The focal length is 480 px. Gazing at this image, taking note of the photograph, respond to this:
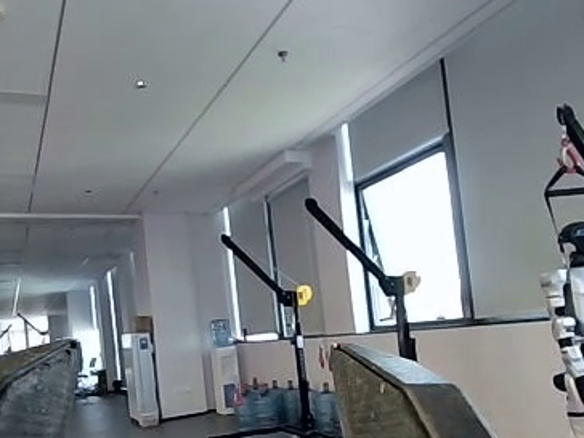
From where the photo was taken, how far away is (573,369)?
6.154ft

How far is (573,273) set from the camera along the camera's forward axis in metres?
1.956

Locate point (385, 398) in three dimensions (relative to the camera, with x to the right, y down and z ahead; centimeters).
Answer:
(1.5, 2.8, 7.5)

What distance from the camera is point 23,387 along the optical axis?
66 millimetres

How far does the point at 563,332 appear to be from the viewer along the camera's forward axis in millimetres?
1917

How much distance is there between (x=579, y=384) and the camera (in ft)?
6.112

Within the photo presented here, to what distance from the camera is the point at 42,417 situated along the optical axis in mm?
73

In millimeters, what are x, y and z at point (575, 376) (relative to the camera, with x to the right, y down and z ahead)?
(1018, 578, 1870)

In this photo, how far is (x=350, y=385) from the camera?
0.089 metres

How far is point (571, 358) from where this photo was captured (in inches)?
74.27

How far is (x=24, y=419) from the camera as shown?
6.6cm
